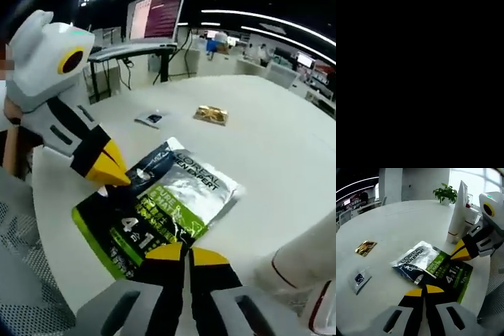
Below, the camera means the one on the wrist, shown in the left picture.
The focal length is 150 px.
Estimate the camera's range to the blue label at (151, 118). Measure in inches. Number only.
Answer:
10.6
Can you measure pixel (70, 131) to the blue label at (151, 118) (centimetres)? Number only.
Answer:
17.0
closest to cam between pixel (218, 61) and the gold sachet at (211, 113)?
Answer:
gold sachet at (211, 113)
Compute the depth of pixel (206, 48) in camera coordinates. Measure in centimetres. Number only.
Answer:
213.5
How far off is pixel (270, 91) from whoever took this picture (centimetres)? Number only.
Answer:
50.0
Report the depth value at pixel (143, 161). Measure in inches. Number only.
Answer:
7.0
